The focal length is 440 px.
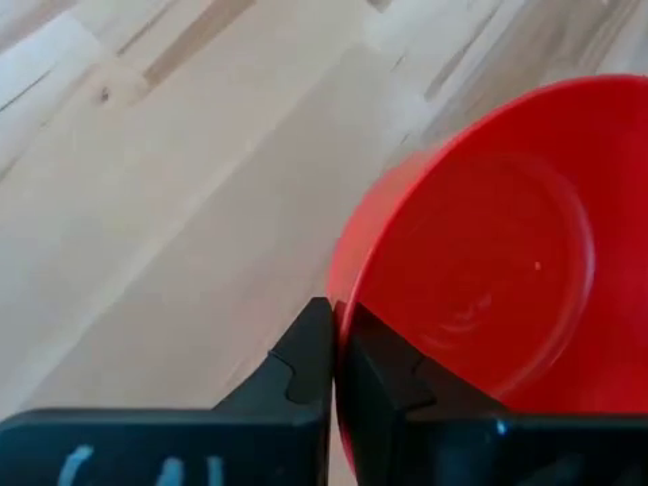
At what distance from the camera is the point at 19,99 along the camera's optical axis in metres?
0.14

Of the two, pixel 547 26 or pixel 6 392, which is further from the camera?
pixel 547 26

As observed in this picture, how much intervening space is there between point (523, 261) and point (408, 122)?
90 millimetres

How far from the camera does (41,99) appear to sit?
0.14 m

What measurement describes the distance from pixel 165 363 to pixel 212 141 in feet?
0.27

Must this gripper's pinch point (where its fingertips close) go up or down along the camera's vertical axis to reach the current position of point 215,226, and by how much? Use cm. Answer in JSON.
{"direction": "up", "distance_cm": 2.6}

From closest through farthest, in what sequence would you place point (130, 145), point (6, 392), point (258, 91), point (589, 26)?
point (6, 392) < point (130, 145) < point (258, 91) < point (589, 26)

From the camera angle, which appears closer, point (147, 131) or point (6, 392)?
point (6, 392)

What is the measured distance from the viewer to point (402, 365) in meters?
0.07

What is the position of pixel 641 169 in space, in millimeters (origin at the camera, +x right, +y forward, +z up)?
(91, 129, 21)

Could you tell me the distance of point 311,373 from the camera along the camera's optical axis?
6.7cm

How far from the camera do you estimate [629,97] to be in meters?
0.11

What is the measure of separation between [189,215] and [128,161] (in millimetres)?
29

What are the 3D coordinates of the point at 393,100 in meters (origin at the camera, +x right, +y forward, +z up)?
(0.032, 0.203, 0.065)

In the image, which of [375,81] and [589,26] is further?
[589,26]

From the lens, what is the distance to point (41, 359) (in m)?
0.13

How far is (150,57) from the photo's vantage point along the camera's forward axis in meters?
0.16

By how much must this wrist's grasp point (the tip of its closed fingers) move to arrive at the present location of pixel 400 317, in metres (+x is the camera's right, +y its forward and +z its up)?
(0.019, 0.024, -0.002)

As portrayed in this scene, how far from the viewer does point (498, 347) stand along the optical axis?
0.15 meters

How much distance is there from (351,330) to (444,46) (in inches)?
7.44

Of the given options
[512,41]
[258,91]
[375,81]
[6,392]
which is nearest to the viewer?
[6,392]

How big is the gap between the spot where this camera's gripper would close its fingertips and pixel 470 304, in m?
0.05

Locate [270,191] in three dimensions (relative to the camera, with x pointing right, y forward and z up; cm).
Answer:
(-2.1, 17.0, 2.0)

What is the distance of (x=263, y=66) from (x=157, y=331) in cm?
11.5

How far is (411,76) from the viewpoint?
211mm

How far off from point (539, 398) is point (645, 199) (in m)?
0.07

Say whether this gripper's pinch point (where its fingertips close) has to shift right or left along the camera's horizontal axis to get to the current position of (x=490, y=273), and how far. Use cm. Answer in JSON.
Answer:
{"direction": "right", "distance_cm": 4.9}
